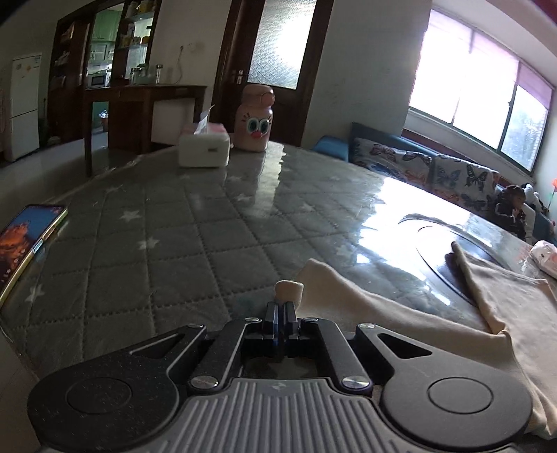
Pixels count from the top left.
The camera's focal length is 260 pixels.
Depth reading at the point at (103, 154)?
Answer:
2.262 m
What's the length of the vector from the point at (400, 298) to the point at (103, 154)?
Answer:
3.096 m
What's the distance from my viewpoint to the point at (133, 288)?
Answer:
0.177 m
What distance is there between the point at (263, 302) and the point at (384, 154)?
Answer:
1.810 m
